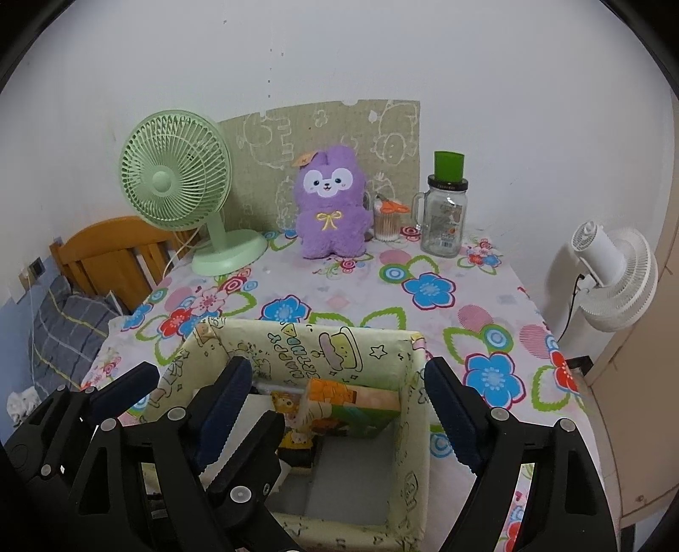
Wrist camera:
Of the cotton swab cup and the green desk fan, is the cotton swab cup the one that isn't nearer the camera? Yes.
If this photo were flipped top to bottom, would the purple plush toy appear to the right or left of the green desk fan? Right.
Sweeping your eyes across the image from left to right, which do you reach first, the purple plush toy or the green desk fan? The green desk fan.
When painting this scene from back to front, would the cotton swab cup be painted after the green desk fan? No.
